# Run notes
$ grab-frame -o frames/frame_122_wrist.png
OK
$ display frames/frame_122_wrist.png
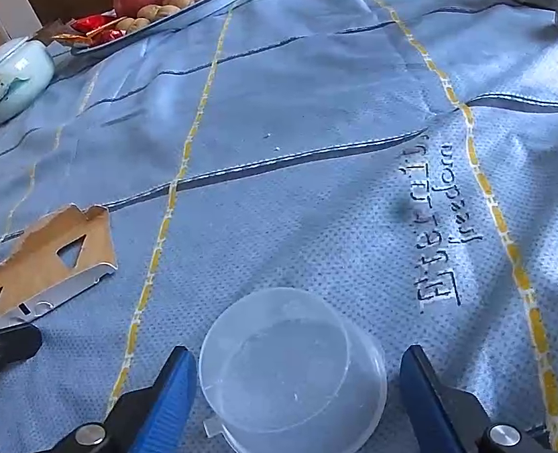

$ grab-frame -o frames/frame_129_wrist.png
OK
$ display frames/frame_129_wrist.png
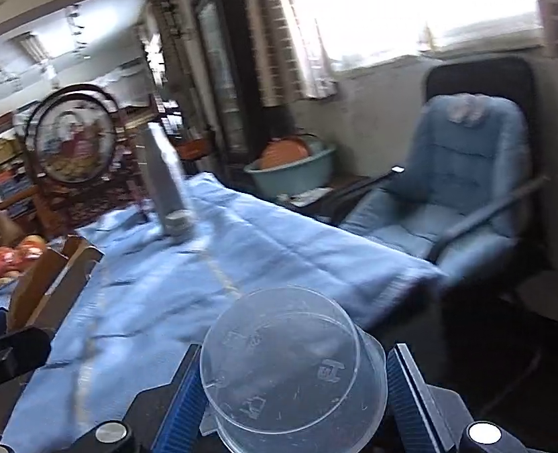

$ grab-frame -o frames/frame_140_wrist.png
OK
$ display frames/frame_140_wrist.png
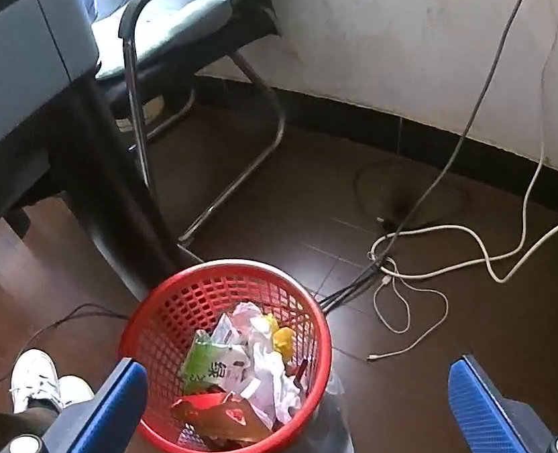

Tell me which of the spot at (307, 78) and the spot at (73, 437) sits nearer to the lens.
spot at (73, 437)

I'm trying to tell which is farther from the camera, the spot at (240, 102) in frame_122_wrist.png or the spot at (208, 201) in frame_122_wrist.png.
spot at (240, 102) in frame_122_wrist.png

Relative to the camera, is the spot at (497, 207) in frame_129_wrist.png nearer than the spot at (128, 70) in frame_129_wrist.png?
Yes.

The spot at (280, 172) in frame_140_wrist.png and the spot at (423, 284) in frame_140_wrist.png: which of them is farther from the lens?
spot at (280, 172) in frame_140_wrist.png

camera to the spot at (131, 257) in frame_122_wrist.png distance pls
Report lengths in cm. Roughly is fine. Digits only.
20

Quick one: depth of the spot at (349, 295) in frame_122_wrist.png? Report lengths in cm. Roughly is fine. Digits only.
14

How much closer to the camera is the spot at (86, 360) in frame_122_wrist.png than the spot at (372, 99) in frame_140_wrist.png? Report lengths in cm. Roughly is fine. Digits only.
91

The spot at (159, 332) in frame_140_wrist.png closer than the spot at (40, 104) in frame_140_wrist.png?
No.

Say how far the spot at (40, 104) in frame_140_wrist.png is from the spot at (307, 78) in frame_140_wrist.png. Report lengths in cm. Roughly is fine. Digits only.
97

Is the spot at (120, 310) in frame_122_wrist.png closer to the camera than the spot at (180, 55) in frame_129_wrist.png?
Yes.

